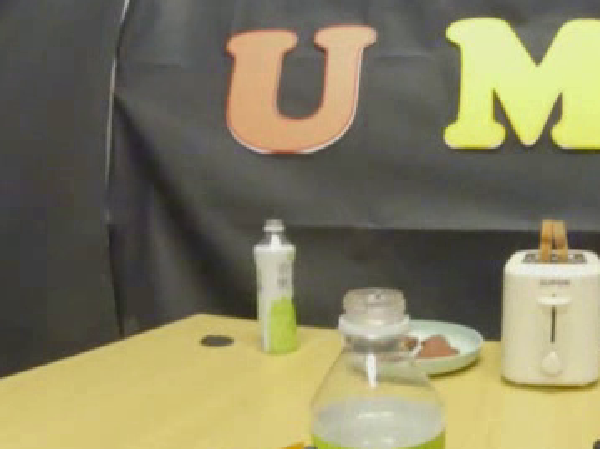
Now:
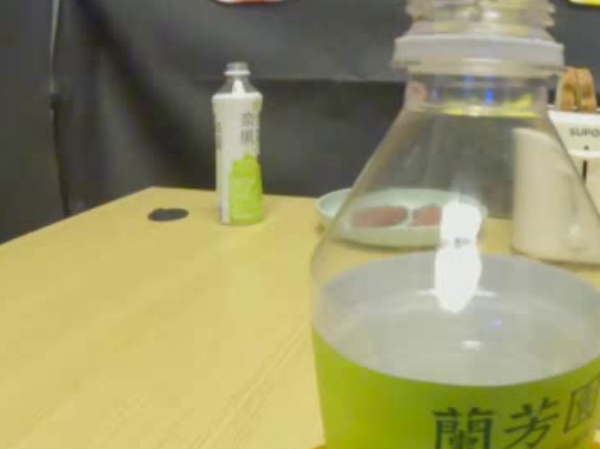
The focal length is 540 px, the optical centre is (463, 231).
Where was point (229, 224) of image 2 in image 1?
[269, 353]
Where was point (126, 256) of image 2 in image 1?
[178, 374]
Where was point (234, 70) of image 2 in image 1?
[271, 226]
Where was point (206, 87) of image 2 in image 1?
[247, 233]
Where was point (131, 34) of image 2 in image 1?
[177, 174]
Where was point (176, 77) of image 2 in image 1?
[220, 220]
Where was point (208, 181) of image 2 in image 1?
[250, 315]
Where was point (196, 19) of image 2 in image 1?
[235, 166]
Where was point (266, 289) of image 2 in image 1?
[298, 407]
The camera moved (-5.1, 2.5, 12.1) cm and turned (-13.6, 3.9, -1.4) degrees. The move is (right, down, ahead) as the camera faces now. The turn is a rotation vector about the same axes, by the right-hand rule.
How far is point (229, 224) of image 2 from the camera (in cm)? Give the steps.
Match in image 1: (269, 353)
Lens distortion: too large to triangulate
Depth by eye ≈ 60.1 cm
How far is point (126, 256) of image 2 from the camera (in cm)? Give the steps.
Match in image 1: (178, 374)
Lens distortion: too large to triangulate
Depth by eye ≈ 46.6 cm
